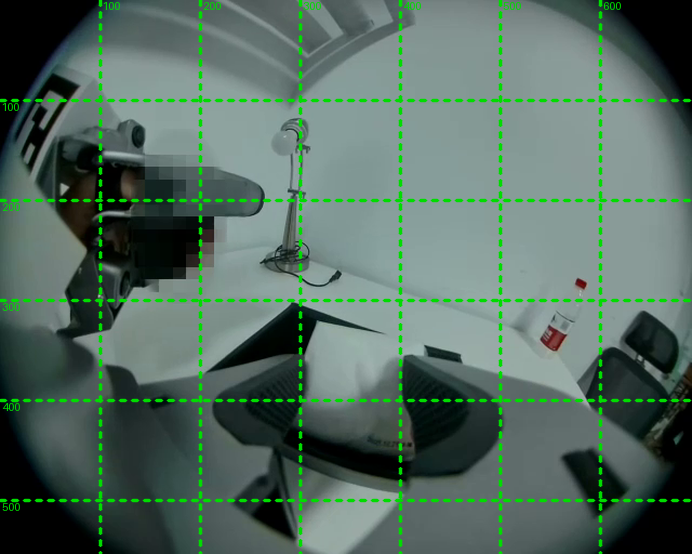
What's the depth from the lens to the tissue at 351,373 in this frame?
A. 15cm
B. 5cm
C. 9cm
C
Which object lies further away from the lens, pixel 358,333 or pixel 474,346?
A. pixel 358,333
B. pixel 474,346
B
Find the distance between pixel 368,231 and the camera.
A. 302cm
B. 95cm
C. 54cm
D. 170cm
C
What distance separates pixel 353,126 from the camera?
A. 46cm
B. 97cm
A
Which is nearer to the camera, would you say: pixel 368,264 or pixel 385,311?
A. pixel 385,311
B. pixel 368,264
A
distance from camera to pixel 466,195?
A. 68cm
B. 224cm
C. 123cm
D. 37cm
D
